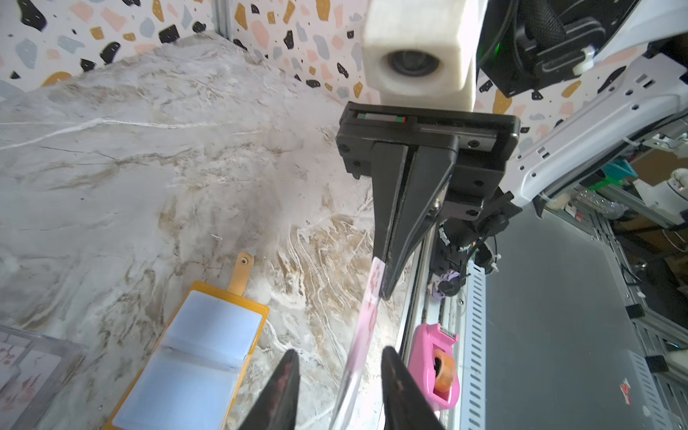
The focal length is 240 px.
Between the surface at x=209, y=223 and the surface at x=222, y=139, the distance is 0.183 meters.
A string stretched from the surface at x=350, y=19 to the surface at x=150, y=291 would measure 0.682 meters.
The surface at x=150, y=291 has a depth from the camera of 0.302 meters.
The range from the camera to the surface at x=158, y=242 is 0.335 meters.
